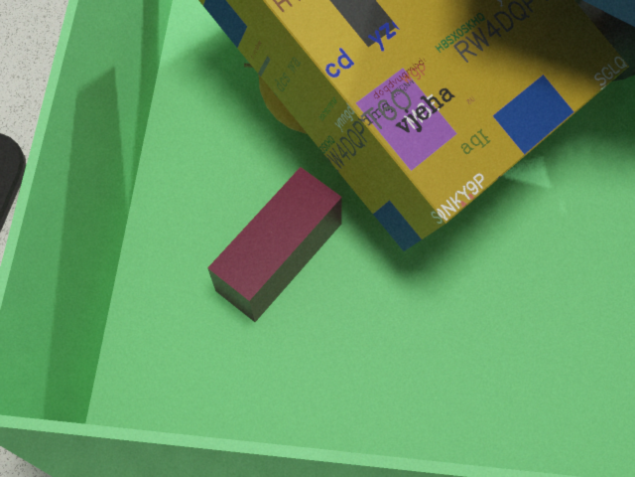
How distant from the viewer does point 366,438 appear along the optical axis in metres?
0.565

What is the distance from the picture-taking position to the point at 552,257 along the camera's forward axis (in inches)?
23.93

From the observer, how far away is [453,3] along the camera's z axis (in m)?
0.538

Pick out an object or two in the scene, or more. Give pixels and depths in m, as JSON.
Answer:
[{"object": "block", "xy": [277, 243], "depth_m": 0.572}]

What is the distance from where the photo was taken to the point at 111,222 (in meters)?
0.589

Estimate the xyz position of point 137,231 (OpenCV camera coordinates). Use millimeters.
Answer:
(-117, -5, 622)

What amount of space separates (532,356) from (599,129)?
16.8 centimetres

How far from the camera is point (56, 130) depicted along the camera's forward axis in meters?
0.475

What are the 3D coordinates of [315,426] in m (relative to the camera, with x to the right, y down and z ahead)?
(-0.001, 0.112, 0.569)

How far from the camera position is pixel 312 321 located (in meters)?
0.595

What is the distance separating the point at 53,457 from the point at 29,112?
0.930 feet

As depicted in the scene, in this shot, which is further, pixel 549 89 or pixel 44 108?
pixel 549 89

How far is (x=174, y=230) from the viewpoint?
621mm

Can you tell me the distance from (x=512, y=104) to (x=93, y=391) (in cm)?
30.0

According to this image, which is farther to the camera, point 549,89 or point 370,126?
point 549,89

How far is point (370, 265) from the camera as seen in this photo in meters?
0.608

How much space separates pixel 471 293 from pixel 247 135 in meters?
0.185

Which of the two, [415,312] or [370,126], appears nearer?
[370,126]
